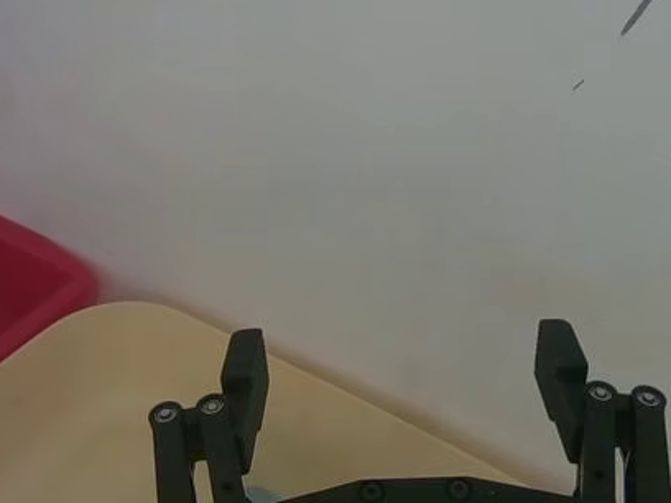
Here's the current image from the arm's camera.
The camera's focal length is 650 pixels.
Prompt: How big is the depth gap between the point at 114,178 and the point at 495,79? Tell me briefly.
Response: Around 4.6 inches, I think.

Prompt: Tell me the distance from the camera to the point at 293,120. Tell me briefly.
Response: Roughly 11.7 inches.

Prompt: Give me the direct distance from the point at 650,327 to the point at 495,79. Tell me briefly.
Response: ~5.2 inches

Prompt: What distance separates the point at 413,263 from the camera? Tell me briefly.
Response: 12.4 inches.

Prompt: Give me the range from the camera to the point at 130,352. Tell me briefly.
Response: Maybe 15.6 inches.

Prompt: quick q: the point at 282,405 farther from cam than the point at 650,327?
Response: yes

